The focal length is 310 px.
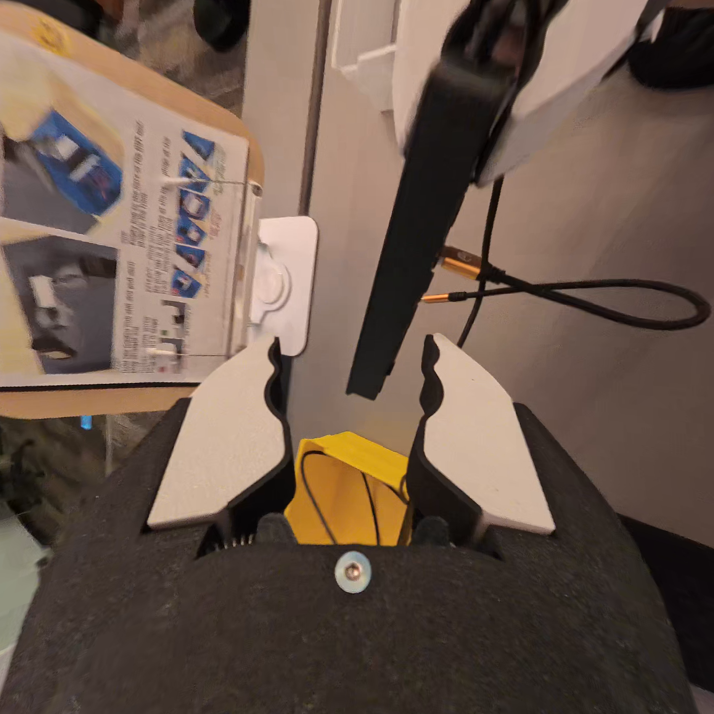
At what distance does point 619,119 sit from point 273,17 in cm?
55.5

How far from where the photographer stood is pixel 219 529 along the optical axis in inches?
2.40

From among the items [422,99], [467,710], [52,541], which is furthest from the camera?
[52,541]

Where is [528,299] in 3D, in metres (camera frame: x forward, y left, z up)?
(0.347, -0.194, 0.065)

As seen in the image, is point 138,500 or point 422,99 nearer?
point 138,500

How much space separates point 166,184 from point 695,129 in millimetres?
504

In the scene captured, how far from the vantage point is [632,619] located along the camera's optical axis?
1.90 inches

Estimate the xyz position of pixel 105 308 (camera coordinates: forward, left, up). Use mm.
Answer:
(303, 248, 48)

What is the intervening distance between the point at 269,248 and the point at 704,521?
2.074 feet

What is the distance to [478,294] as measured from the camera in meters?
0.256

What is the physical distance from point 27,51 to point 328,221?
12.54 inches

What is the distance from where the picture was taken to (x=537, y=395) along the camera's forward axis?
34.7 cm

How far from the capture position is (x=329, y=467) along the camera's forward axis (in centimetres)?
45.3

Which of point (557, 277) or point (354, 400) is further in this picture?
point (354, 400)

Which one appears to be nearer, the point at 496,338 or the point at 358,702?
the point at 358,702

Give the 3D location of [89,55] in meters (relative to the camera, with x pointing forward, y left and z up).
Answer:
(0.266, 0.232, 0.262)

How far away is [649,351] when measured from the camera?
29.9 centimetres

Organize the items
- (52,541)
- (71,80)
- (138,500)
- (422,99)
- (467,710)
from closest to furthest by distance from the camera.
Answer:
(467,710) → (138,500) → (422,99) → (71,80) → (52,541)

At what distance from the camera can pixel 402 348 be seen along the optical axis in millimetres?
423

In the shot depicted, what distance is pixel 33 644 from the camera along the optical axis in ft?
0.145

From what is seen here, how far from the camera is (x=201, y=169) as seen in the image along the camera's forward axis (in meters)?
0.330

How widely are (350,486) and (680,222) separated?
48.1 centimetres

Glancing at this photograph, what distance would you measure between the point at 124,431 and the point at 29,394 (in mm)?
2547
